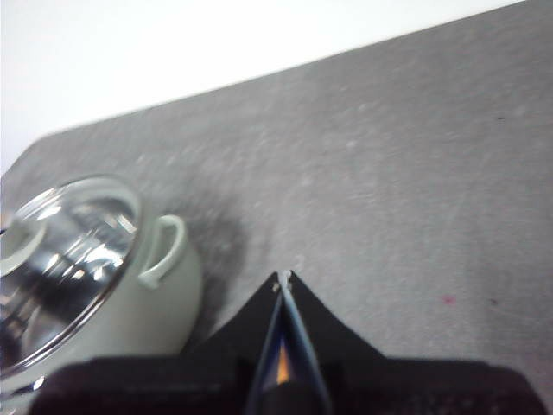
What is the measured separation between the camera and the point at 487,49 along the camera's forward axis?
580 mm

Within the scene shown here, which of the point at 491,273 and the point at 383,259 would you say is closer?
the point at 491,273

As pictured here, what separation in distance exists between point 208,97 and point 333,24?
28.8 centimetres

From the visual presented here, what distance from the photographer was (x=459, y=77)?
561 millimetres

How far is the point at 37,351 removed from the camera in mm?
306

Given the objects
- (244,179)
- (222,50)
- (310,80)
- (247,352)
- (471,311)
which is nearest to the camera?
(247,352)

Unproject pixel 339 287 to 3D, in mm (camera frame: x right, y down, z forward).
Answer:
(58, 85, 405)

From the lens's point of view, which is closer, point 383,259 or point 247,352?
point 247,352

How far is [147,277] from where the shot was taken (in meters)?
0.345

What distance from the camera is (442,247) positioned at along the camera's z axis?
392 millimetres

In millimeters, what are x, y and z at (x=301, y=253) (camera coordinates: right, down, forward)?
(22, 55, 452)

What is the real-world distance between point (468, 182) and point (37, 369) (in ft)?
1.462

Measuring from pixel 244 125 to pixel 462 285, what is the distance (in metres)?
0.454

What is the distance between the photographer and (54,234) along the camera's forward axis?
45.0 cm

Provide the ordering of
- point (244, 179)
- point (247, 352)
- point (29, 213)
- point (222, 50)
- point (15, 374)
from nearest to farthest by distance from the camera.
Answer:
1. point (247, 352)
2. point (15, 374)
3. point (29, 213)
4. point (244, 179)
5. point (222, 50)

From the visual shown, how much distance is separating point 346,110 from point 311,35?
0.219 metres

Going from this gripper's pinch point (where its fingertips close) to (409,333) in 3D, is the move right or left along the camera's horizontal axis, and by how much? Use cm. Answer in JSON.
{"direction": "right", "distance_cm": 11.3}

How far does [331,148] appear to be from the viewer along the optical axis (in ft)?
1.834

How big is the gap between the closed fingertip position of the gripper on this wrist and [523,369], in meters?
0.268

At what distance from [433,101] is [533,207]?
8.69 inches

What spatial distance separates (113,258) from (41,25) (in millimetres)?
616

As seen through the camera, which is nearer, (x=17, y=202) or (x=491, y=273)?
(x=491, y=273)

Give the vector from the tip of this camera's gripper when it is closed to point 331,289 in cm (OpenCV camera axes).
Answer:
(5.0, 6.1, 27.3)

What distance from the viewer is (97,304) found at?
0.317 m

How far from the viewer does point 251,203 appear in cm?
54.2

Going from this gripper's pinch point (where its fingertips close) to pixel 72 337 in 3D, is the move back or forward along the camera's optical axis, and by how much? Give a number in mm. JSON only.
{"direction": "forward", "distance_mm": 175}

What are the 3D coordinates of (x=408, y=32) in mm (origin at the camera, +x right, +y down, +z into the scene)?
(223, -311, 701)
